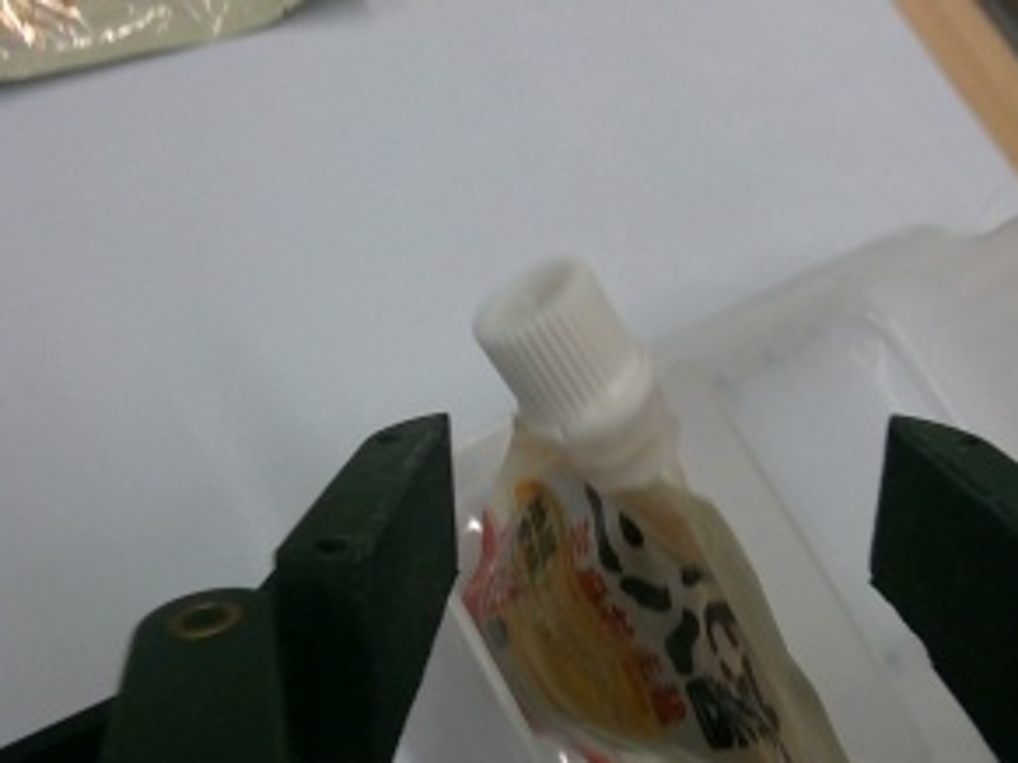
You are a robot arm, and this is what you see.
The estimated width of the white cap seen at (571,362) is 1.8 centimetres.
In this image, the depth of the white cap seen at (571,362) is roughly 9.2 centimetres.
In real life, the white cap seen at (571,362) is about 3.1 centimetres long.
